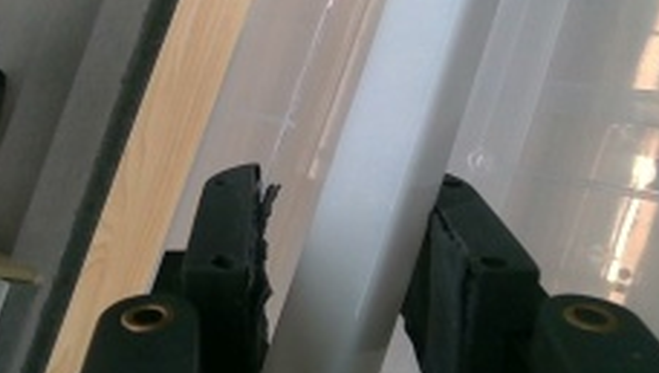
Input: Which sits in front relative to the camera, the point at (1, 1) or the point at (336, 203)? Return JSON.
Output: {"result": "point at (336, 203)"}
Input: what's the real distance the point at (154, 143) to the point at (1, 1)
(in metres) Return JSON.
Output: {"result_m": 1.766}
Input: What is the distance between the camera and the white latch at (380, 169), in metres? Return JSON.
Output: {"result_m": 0.092}
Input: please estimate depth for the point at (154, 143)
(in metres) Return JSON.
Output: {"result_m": 0.459}
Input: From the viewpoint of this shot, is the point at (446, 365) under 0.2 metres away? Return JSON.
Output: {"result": true}
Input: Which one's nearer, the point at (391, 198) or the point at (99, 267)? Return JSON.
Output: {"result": "point at (391, 198)"}
